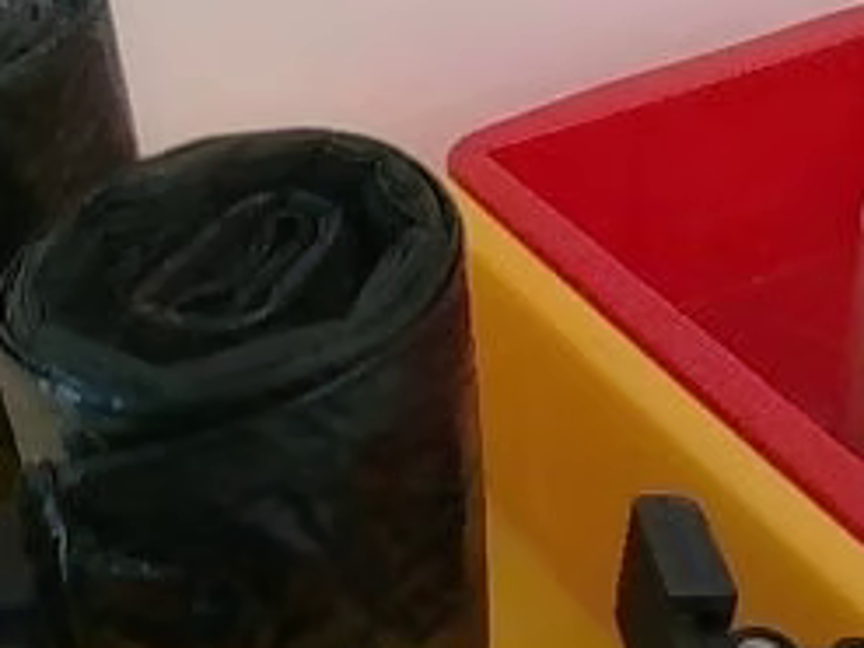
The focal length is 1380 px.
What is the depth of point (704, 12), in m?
0.407
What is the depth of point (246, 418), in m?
0.106
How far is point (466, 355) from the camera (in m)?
0.122
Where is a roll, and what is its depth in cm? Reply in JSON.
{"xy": [236, 341], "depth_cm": 11.1}
